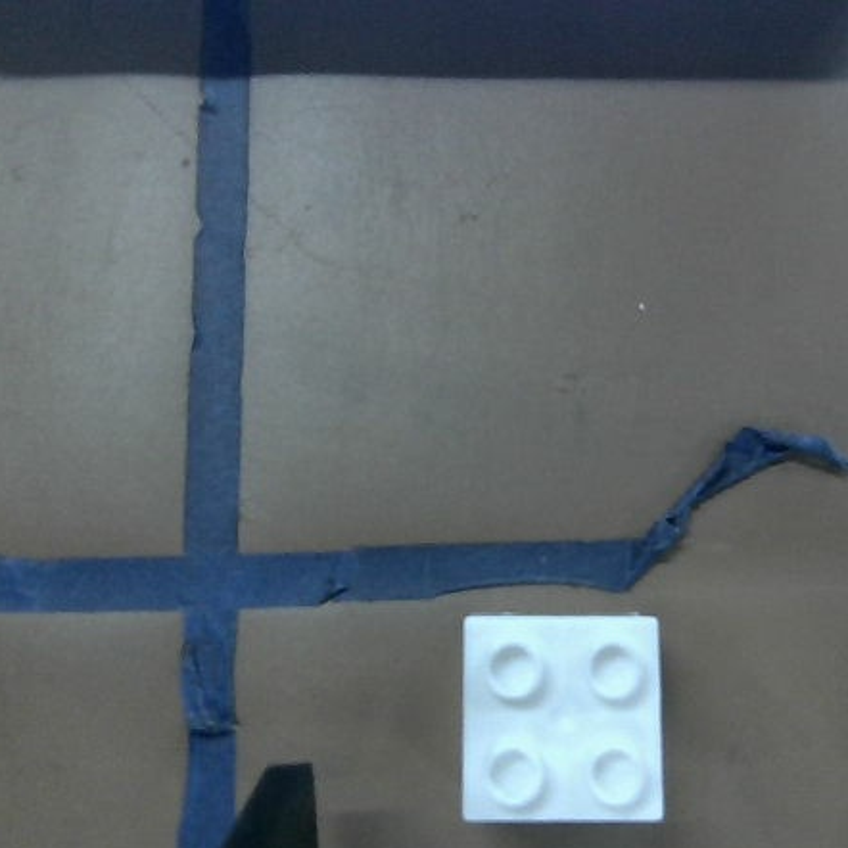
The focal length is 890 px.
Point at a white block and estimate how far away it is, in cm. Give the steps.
Pixel: (561, 733)
Edge pixels: (563, 616), (563, 820)
Size in the image = 820 - 616 = 204 px
True size ≈ 3.1 cm
Distance = focal length · true size / size in the image = 890 · 3.1 / 204 = 13.5 cm
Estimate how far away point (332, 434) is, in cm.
16.9
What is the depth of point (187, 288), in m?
0.174
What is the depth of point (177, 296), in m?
0.174
